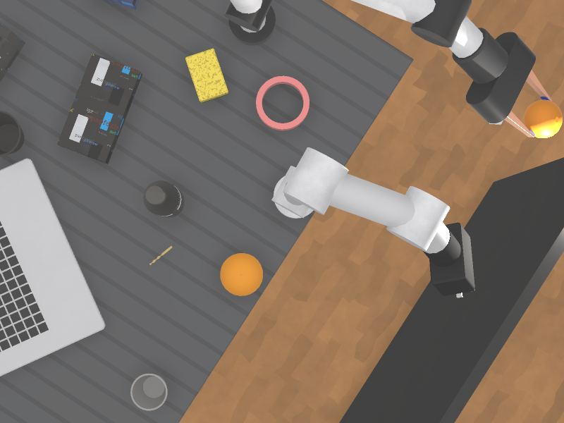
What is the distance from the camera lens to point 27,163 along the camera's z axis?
2.124 m

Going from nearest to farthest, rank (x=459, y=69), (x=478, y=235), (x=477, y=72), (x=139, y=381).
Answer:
(x=477, y=72)
(x=139, y=381)
(x=478, y=235)
(x=459, y=69)

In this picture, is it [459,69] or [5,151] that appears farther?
[459,69]

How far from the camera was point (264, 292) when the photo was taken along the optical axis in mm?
2919

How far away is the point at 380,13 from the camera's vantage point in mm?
2946

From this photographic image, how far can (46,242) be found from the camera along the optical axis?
2.118m

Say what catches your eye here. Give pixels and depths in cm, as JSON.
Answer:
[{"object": "bottle", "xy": [163, 199], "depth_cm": 191.6}, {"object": "box", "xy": [100, 108], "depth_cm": 210.3}]

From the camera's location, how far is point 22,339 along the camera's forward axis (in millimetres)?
2110

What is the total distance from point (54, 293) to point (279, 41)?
61.9 centimetres

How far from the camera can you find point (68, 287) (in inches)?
83.27

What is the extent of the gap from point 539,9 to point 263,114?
44.51 inches

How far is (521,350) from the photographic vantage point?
2914mm

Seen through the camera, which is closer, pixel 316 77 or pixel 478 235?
pixel 316 77

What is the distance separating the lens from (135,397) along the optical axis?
6.742ft

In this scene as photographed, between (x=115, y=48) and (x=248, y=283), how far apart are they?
1.648 ft

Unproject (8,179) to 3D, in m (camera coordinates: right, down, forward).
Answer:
(-0.501, -0.059, 2.123)

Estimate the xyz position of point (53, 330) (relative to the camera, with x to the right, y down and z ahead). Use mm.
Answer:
(-415, 217, 2112)

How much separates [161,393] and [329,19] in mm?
752
